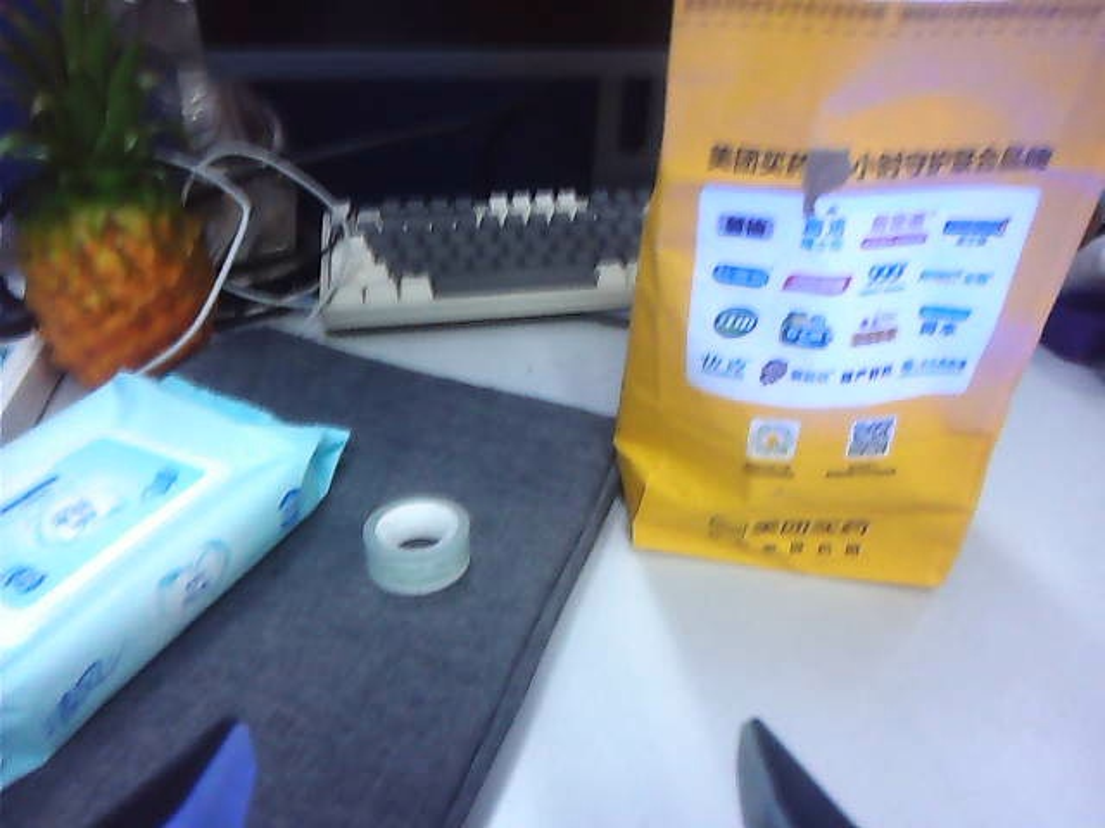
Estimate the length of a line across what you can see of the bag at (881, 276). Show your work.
Actual size ≈ 14.8 cm
Opposite edges: (642, 244), (1052, 299)
Size in the image = sqrt((1052 - 642)^2 + (299 - 244)^2) = 414 px
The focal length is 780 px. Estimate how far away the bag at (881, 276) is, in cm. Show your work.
Distance = focal length * actual size / size in the image = 780 * 14.8 / 414 = 27.9 cm
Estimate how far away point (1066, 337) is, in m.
0.568
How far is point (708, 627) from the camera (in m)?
0.355
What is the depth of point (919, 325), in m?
0.294
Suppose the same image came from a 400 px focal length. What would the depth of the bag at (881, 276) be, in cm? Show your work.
Distance = focal length * actual size / size in the image = 400 * 14.8 / 414 = 14.3 cm
